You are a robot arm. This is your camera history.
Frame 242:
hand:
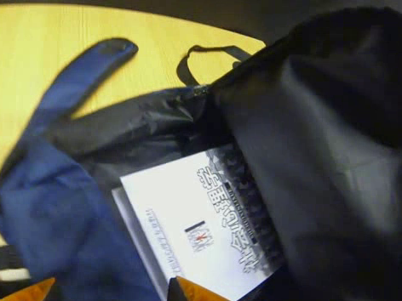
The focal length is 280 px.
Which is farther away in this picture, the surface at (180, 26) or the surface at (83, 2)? The surface at (180, 26)
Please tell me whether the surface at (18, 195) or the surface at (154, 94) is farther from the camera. The surface at (154, 94)
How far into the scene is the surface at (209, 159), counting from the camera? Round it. ~26cm
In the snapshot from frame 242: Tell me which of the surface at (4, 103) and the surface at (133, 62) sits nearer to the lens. The surface at (4, 103)
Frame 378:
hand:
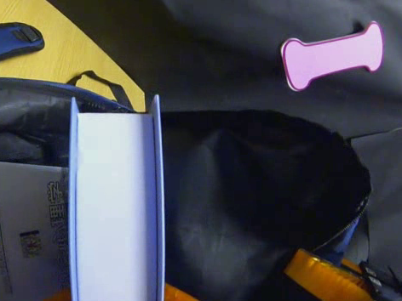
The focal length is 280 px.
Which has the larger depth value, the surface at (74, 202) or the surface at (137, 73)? The surface at (137, 73)
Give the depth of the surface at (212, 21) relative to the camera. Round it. ~44cm
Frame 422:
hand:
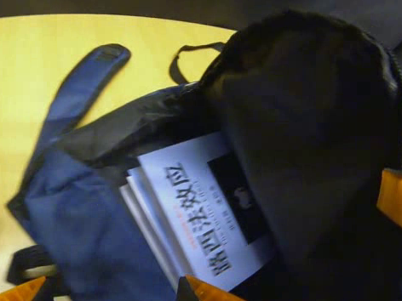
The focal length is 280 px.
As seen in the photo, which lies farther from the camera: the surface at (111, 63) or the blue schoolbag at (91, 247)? The surface at (111, 63)
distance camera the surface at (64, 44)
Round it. ~36cm
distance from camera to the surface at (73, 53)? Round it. ~36cm
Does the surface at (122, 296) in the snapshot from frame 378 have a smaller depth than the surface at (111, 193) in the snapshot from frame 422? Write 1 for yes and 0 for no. 1
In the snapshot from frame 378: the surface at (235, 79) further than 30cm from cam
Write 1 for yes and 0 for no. 1
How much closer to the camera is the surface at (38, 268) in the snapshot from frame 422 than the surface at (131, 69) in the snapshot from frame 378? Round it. 39cm
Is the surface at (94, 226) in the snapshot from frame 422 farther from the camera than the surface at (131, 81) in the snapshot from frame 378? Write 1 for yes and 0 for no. 0
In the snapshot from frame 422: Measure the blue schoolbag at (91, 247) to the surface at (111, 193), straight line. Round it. ~6cm
